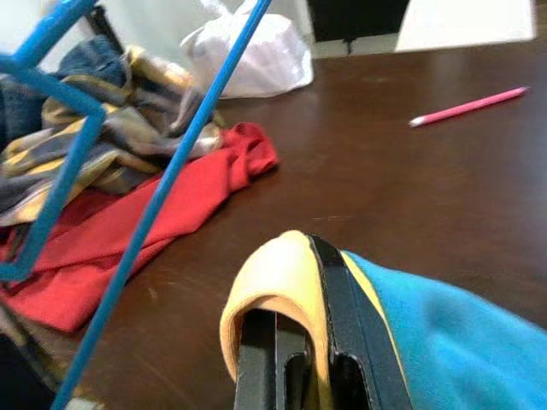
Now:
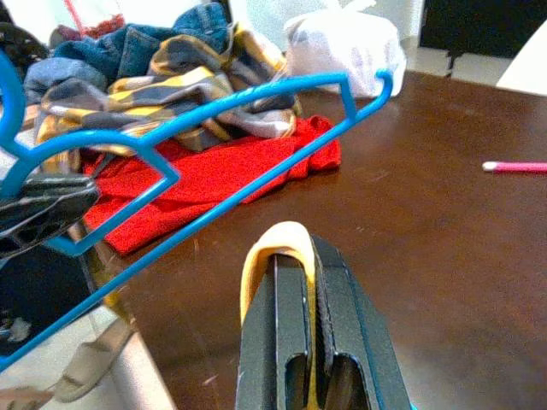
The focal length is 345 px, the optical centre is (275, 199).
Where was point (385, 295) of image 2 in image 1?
hidden
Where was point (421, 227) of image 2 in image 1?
[376, 197]
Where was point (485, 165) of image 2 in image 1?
[412, 122]
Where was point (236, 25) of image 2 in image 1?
[129, 54]
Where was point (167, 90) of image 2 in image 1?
[70, 137]
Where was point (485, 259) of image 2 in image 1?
[445, 207]
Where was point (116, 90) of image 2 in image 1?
[11, 153]
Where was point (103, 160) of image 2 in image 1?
[17, 234]
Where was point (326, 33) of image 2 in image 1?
[224, 41]
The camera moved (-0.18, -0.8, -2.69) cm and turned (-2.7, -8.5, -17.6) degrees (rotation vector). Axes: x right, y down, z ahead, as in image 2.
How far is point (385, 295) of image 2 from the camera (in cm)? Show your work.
Match in image 1: hidden, so can't triangulate
Estimated depth ≈ 29.4 cm
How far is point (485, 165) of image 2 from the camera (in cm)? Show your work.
Match in image 1: (412, 122)
Lens distortion: small
Corrected for the turn = (412, 122) rotated by (2.7, 8.5, 17.6) degrees = (498, 156)
Shift in x = 498 - 485 = 13 px
Pixels from centre = 498 - 275 = 223 px
Depth = (focal length · move right - pixels from centre · move ahead) / shift = (345 · (-0.18) - 223 · (-2.69)) / 13 = (-62.1 - (-599.87)) / 13 = 537.77 / 13 = 41.4 cm
